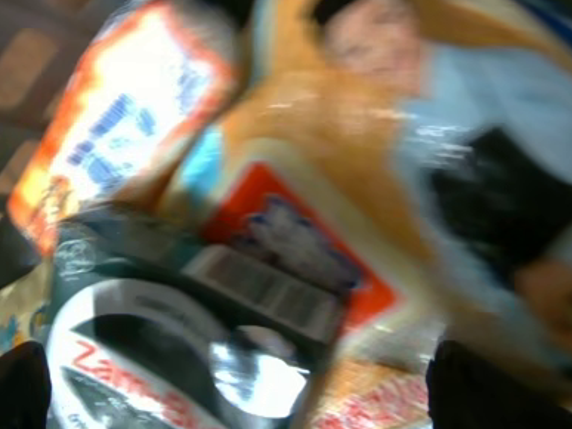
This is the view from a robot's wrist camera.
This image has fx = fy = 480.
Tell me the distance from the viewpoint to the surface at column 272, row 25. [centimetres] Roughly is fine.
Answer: ~10 cm
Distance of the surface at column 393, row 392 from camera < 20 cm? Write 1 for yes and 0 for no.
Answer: 1
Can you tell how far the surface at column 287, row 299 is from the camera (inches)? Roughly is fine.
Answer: ~4 in
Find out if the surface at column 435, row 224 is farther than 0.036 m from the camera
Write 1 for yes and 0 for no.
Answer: 1
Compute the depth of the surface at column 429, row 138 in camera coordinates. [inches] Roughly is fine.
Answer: ~3 in
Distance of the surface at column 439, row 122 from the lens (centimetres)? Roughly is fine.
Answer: ~8 cm
